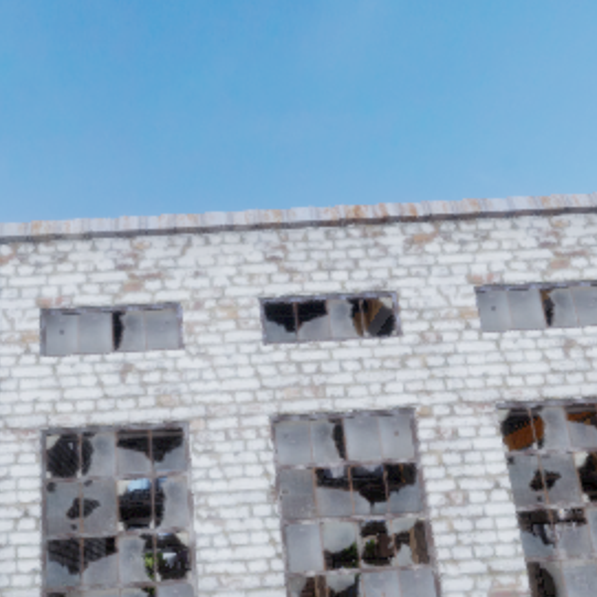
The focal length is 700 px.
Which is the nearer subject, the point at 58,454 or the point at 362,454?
the point at 58,454

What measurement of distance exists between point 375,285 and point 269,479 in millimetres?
4695

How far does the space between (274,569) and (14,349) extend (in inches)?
264

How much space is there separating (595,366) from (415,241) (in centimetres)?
442

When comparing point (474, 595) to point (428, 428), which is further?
point (428, 428)

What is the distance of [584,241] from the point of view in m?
16.4

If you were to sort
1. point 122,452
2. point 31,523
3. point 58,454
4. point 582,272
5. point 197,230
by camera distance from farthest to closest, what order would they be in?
1. point 122,452
2. point 58,454
3. point 582,272
4. point 197,230
5. point 31,523

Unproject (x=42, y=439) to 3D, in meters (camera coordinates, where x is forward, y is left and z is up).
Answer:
(13.05, 5.03, -2.78)

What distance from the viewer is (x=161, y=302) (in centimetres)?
1445

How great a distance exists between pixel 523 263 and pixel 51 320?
11.1m

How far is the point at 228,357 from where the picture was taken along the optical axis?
1415 cm

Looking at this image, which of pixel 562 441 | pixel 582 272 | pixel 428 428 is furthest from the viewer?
pixel 562 441

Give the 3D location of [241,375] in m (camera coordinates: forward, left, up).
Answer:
(14.03, 1.20, -1.60)

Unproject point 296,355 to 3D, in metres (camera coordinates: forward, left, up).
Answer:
(14.38, 0.11, -1.23)

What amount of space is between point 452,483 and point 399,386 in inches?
83.8

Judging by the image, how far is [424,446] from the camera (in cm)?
1398

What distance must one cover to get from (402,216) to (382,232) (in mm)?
502

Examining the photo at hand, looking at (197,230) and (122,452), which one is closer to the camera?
(197,230)

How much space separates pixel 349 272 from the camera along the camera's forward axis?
1531 cm

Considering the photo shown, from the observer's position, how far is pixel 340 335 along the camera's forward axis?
75.8ft

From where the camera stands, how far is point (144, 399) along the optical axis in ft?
44.4

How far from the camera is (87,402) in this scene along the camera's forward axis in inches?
525

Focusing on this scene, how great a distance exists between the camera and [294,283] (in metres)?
15.0
